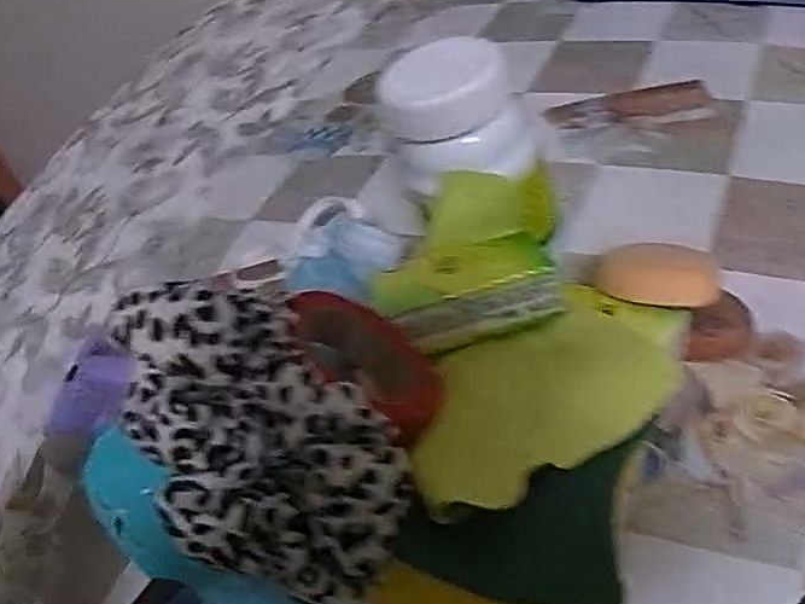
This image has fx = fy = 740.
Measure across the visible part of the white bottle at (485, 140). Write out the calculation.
True size: about 5.6 cm
Opposite edges: (401, 172), (536, 122)
Size in pixels = sqrt((536 - 401)^2 + (172 - 122)^2) = 144 px
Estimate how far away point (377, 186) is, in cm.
40.4
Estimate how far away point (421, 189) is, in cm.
28.7
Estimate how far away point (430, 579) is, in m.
0.19
